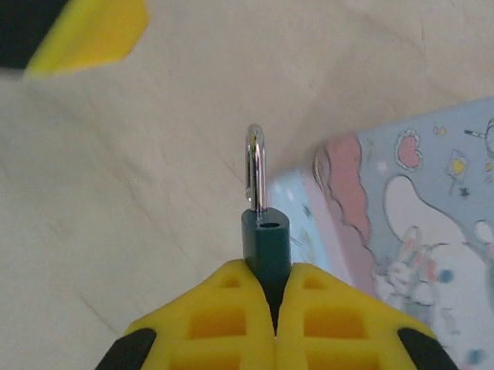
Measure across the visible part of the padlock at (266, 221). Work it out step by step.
Real size ≈ 1.2 cm
Edges: (241, 223), (288, 221)
Apparent size = sqrt((288 - 241)^2 + (223 - 221)^2) = 47 px
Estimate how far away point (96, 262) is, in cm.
18.9
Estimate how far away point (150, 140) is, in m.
0.212
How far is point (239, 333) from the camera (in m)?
0.070
